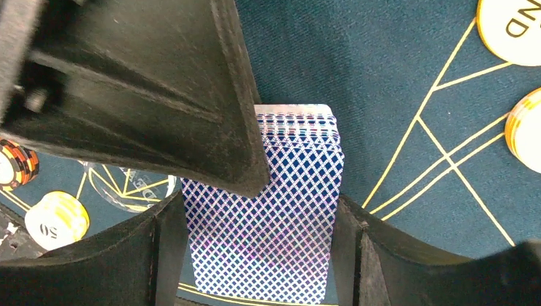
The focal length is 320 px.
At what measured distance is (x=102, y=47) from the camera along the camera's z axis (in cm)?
7.7

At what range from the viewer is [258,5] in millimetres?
154

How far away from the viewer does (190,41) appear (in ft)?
0.259

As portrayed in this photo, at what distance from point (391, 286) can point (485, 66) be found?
126 mm

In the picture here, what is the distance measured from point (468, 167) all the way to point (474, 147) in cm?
1.1

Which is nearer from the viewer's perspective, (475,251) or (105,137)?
(105,137)

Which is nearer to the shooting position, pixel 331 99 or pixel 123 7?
pixel 123 7

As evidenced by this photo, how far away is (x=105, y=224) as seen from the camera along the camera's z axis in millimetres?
240

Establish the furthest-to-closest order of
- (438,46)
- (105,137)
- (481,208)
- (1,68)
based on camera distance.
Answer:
(481,208)
(438,46)
(105,137)
(1,68)

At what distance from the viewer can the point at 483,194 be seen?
0.165 metres

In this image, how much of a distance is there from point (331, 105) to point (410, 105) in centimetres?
3.9

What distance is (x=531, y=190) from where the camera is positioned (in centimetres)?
15.9

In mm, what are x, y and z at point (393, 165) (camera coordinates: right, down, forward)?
(66, 7, 168)

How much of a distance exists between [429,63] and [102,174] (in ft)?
0.688

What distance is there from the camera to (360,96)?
159mm

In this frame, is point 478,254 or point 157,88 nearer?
point 157,88

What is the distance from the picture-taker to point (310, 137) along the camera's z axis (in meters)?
0.114

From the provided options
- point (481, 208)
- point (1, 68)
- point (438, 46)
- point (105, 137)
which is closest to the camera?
point (1, 68)

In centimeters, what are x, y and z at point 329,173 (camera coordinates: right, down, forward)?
(2.2, 0.8, 11.7)

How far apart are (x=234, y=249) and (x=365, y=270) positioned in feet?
0.225

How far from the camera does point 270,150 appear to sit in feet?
0.378

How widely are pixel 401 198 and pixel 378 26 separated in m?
0.091

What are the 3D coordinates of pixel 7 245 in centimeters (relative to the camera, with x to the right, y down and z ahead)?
(-24.2, 8.5, 28.9)
